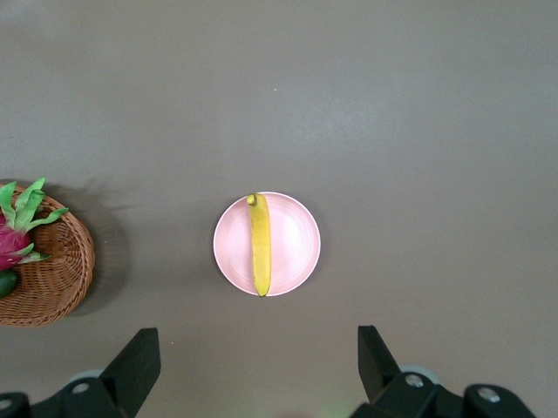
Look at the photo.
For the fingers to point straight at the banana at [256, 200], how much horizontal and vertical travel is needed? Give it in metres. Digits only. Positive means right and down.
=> -0.026, -0.029
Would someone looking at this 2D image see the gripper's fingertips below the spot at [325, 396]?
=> no
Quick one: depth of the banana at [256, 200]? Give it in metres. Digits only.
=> 0.565
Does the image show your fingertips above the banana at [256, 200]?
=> no
